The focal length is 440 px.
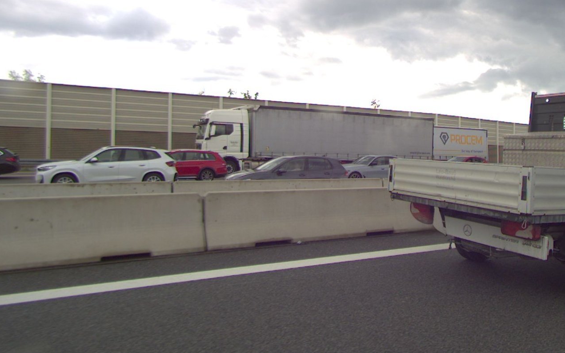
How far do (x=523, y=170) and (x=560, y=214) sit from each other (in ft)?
2.27

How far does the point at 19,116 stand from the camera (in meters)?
32.6

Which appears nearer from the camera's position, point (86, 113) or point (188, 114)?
point (86, 113)

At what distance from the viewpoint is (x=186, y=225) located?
256 inches

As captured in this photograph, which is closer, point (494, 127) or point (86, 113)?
point (494, 127)

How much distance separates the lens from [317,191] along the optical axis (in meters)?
2.78

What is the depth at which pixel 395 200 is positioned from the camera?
119 inches

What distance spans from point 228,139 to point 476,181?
22548 millimetres

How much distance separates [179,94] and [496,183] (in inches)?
1381

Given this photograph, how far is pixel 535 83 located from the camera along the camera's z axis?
429 cm

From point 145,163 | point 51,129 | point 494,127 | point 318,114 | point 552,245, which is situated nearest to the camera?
point 494,127

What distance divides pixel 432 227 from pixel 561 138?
2.02m

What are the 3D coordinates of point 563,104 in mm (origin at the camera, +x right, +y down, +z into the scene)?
(2821, -682, 4026)

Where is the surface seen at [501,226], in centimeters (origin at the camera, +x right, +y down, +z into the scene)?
(184, 42, 350)

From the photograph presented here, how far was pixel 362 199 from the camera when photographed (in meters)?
2.88

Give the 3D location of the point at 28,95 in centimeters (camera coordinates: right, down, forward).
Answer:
(-1730, -544, 3271)

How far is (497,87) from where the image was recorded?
472 centimetres

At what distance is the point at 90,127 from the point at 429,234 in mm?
34345

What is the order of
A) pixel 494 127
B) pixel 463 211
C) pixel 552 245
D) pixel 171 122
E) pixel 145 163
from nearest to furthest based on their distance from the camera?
pixel 463 211, pixel 494 127, pixel 552 245, pixel 145 163, pixel 171 122

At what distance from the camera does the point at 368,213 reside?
2923 millimetres

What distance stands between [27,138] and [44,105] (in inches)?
96.1

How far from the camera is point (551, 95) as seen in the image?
4.17 m
